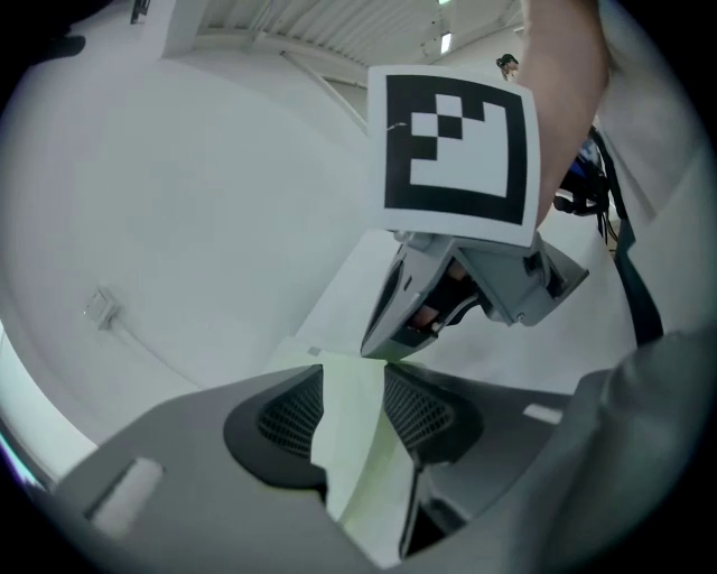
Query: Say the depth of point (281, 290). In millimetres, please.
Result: It's roughly 546 mm from the lens.
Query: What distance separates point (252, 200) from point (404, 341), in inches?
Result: It comes to 26.1 in.
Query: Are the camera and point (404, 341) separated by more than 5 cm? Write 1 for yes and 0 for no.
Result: 1
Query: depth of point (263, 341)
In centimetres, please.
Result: About 47.7 cm.
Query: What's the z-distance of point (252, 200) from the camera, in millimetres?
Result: Roughly 515 mm from the viewpoint.
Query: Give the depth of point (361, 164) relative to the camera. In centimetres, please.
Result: 98.0 cm or so.
